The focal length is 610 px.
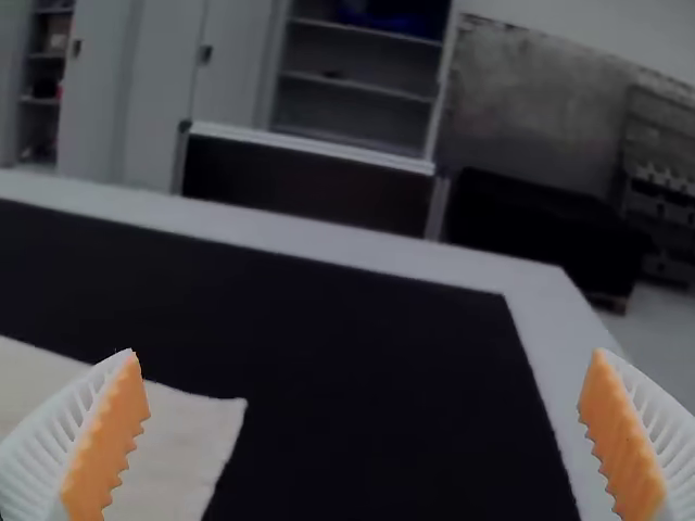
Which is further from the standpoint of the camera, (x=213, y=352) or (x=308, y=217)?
(x=308, y=217)

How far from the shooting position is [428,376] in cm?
63.0

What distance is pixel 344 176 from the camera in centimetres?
166.1

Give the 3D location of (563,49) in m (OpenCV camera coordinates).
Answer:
(1.432, -1.533, 3.650)

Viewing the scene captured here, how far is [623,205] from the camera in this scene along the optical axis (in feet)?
11.936

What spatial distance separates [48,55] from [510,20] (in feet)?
10.738

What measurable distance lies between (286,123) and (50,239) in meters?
3.145

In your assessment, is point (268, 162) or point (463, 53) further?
point (463, 53)

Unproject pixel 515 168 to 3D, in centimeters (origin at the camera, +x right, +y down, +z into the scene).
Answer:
(110.0, -70.7, 396.5)

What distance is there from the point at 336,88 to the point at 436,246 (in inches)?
110.80

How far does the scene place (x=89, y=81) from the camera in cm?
324.8

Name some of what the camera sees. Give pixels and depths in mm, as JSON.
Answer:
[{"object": "towel", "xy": [179, 449], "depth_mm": 434}]

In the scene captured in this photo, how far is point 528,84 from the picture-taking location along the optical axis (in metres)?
3.765

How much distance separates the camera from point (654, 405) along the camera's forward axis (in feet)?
0.330

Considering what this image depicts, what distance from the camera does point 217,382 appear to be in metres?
0.541

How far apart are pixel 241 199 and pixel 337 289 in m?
0.984

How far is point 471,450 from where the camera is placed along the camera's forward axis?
507mm

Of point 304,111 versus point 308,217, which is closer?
point 308,217
